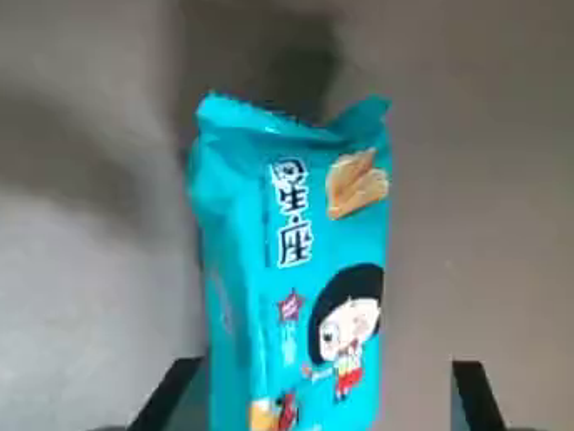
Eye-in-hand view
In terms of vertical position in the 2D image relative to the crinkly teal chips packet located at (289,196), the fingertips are further down.
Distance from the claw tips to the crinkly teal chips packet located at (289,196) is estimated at 0.046 m.
